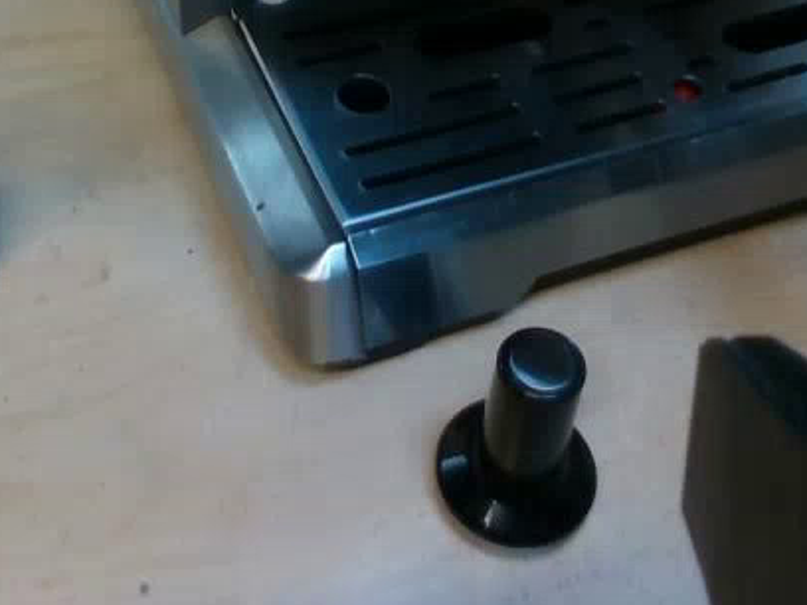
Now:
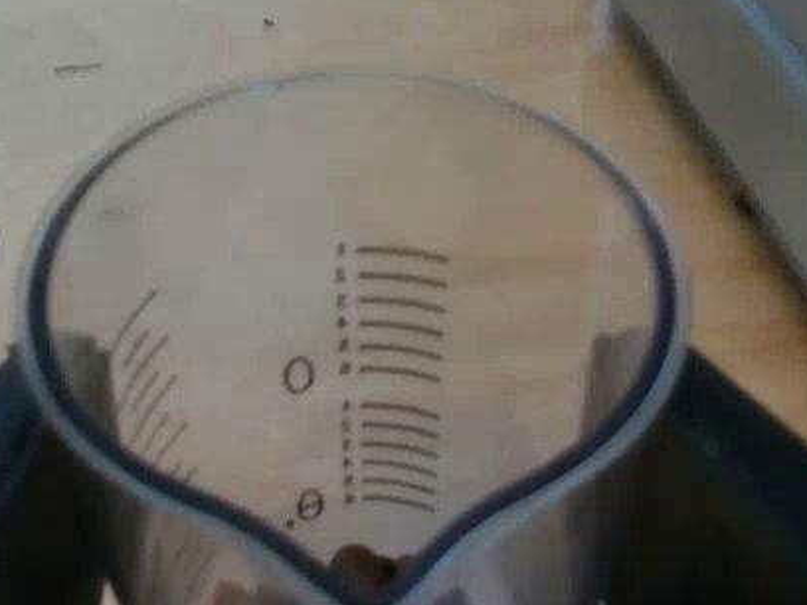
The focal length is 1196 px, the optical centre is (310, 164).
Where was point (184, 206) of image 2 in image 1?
out of view
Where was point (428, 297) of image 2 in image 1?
out of view
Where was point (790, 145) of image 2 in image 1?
out of view
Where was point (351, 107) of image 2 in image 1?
out of view
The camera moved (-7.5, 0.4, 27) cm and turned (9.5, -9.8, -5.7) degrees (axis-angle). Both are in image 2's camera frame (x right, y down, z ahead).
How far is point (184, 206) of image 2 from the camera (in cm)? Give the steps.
In image 1: out of view, so can't triangulate
Estimated depth ~ 12.0 cm
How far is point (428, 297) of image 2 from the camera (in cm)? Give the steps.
In image 1: out of view, so can't triangulate
Estimated depth ~ 12.7 cm
